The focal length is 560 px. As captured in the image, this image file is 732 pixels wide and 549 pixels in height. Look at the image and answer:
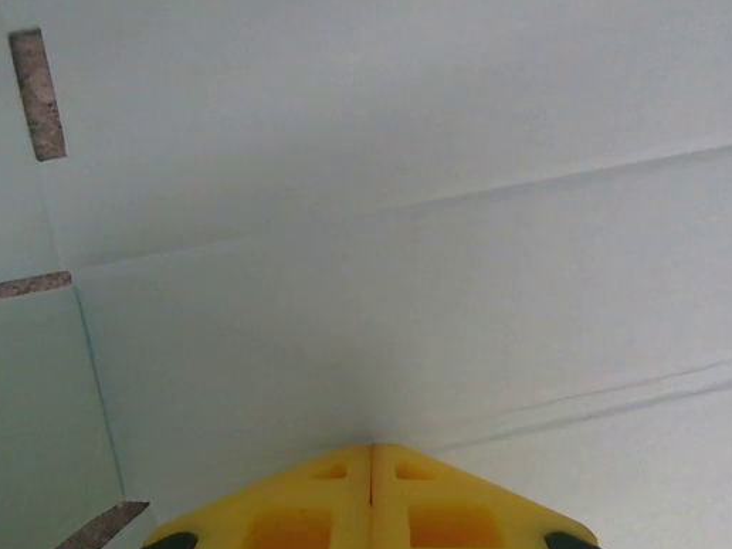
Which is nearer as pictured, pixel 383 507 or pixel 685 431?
pixel 383 507

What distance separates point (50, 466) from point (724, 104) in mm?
124

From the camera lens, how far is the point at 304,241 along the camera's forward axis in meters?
0.091

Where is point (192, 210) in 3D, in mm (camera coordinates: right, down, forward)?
(-28, -10, 89)

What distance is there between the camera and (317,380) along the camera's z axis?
0.093 m

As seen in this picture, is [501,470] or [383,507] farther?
[501,470]

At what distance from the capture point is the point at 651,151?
0.095m

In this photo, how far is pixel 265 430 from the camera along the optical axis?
9.3 centimetres

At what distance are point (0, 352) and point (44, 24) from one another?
5.0 cm

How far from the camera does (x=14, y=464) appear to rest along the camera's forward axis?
0.076m

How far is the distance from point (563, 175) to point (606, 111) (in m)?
0.013

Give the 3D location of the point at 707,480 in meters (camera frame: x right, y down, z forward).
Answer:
(0.062, 0.037, 0.101)

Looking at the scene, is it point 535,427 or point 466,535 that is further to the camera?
point 535,427

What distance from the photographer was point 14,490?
0.249 ft

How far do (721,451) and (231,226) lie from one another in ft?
0.314

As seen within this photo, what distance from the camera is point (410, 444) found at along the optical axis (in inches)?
3.76

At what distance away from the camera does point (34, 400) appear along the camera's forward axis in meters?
0.080

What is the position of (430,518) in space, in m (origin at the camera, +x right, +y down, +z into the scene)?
(0.008, 0.031, 0.071)

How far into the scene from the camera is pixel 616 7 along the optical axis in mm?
92

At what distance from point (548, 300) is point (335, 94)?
0.163ft

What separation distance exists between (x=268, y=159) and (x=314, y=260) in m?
0.018
